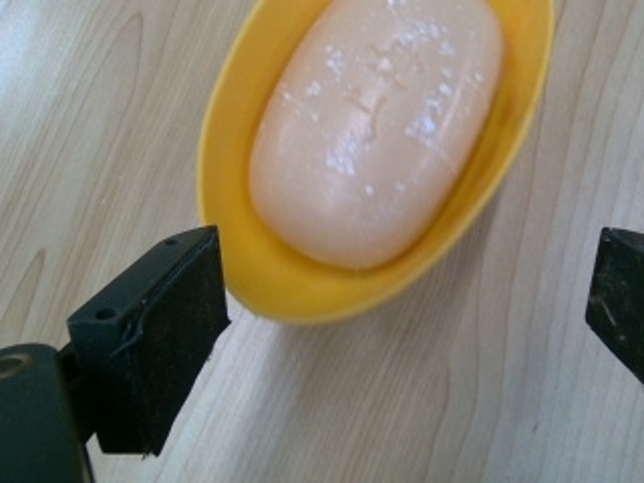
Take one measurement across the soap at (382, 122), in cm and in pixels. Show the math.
True size ≈ 6.2 cm
Edge pixels: (284, 73), (463, 162)
Size in pixels = √((463 − 284)² + (162 − 73)²) = 200 px
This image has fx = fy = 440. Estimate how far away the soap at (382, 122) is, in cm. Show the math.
Depth = focal length × true size ÷ size in pixels = 440 × 6.2 ÷ 200 = 13.6 cm
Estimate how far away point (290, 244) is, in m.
0.135
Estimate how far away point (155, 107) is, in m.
0.167
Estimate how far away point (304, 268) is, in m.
0.138
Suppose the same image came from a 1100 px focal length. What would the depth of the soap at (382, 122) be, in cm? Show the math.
Depth = focal length × true size ÷ size in pixels = 1100 × 6.2 ÷ 200 = 34.1 cm
